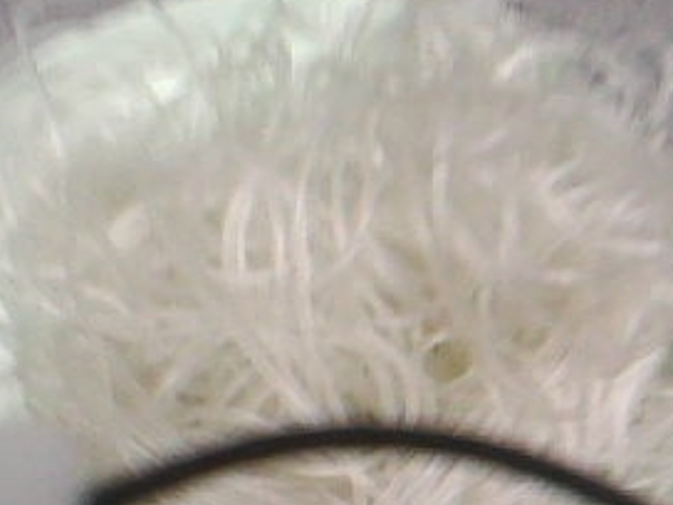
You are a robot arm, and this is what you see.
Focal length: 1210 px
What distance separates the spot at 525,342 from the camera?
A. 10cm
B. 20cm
B. 20cm
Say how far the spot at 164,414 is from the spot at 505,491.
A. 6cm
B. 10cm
A. 6cm
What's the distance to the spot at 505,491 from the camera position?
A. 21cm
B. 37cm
A. 21cm
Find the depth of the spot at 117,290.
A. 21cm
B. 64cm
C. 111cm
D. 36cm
A. 21cm
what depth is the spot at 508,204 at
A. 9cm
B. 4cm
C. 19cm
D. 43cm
C. 19cm
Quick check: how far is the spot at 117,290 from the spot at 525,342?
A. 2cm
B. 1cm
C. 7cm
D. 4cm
C. 7cm
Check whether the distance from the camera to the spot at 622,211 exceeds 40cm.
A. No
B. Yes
A. No
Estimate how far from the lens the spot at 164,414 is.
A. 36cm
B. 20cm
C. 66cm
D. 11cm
B. 20cm
